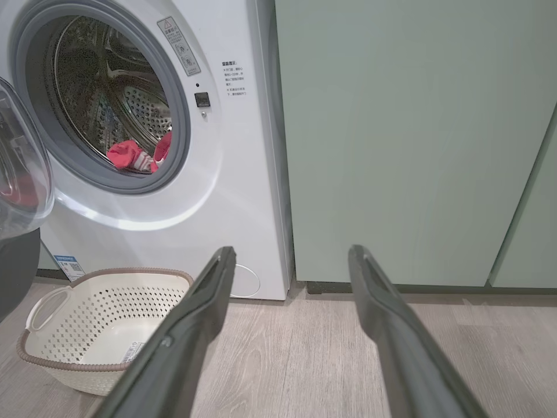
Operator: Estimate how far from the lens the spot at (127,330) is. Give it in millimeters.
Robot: Looking through the camera, the spot at (127,330) is about 708 mm away.
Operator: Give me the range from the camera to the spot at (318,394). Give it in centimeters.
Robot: The estimated depth of the spot at (318,394) from the camera is 52.2 cm.
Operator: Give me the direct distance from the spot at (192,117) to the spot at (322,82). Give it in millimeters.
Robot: distance from the spot at (192,117) to the spot at (322,82) is roughly 236 mm
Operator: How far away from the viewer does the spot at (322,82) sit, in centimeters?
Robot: The z-distance from the camera to the spot at (322,82) is 45.9 cm.
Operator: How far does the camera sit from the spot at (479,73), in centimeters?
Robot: Along the camera's viewing axis, the spot at (479,73) is 41.7 cm out.
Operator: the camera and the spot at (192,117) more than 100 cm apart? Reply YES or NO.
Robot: NO
